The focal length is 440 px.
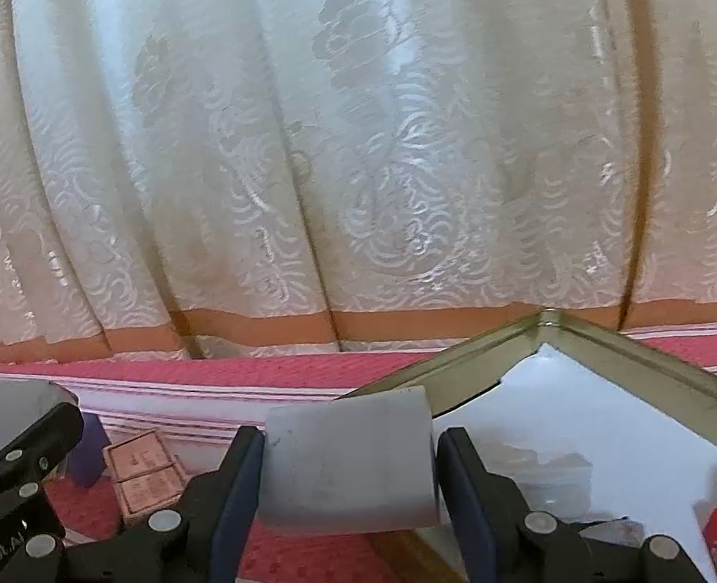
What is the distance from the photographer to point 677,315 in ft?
1.12

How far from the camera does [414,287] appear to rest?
0.36m

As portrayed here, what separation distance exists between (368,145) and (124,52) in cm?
25.6

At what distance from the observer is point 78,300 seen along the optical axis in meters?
0.38

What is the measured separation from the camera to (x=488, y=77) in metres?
0.30

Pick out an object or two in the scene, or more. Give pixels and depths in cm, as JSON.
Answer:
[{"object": "gold metal tin", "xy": [661, 361], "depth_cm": 22.7}, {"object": "plain grey block", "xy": [348, 468], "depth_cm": 10.3}]

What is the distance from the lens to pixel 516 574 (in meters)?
0.06

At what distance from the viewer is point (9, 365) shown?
0.43 m

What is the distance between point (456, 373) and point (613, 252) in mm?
185

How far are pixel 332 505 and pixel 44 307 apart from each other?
45.1 centimetres

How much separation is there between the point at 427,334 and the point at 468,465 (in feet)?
0.94

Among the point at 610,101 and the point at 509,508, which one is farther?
the point at 610,101

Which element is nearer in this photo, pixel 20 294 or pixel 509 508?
pixel 509 508

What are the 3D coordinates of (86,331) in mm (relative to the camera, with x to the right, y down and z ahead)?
(-290, 38, 399)

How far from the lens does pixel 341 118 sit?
0.32 meters

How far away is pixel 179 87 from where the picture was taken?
0.30m

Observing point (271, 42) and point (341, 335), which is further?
point (341, 335)

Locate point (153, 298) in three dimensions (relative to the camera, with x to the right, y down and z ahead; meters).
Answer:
(-0.193, 0.004, 0.381)
